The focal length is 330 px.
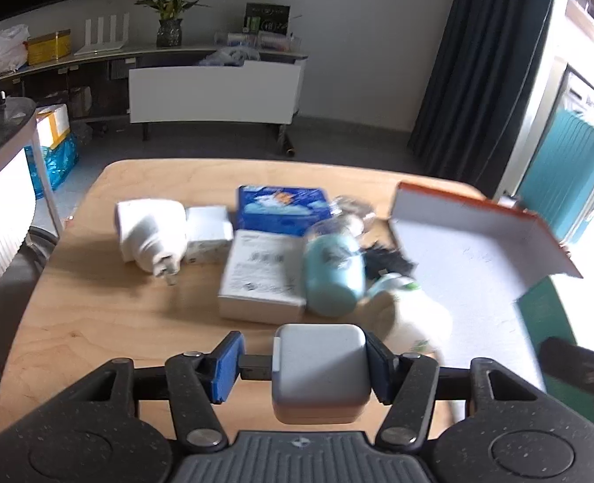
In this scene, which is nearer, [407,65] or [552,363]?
[552,363]

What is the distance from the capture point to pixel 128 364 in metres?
0.086

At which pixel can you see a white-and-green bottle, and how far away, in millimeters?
(410, 312), 193 millimeters

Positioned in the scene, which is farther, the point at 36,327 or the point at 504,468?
the point at 36,327

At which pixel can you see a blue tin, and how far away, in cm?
(283, 208), 30.0 cm

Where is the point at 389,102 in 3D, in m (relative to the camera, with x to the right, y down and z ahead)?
(0.474, -0.731, 1.575)

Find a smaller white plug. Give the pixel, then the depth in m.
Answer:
(210, 234), 0.266 m

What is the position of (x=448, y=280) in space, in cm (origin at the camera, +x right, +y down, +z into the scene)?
(15.0, 3.7, 30.2)

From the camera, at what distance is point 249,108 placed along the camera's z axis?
1.107m

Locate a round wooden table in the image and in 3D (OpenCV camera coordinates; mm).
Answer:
(98, 307), at (-155, 48, 220)

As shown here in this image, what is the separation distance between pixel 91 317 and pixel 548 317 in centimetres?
29.5

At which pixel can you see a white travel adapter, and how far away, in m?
[150,232], 0.232 m

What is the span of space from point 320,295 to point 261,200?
11.9cm

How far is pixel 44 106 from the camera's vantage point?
0.985m

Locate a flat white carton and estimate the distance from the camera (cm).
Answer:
(261, 276), 23.7 cm

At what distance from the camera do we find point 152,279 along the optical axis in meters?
0.252

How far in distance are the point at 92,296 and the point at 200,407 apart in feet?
0.696

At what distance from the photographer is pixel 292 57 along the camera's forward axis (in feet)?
3.600

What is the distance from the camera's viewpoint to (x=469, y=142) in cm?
120.1

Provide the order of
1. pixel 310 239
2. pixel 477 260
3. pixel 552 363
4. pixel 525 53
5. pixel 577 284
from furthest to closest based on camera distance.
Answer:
1. pixel 525 53
2. pixel 477 260
3. pixel 310 239
4. pixel 577 284
5. pixel 552 363

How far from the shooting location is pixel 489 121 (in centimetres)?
110.9

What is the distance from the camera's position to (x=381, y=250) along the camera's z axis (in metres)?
0.292

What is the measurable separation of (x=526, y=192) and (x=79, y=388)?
1.767 metres
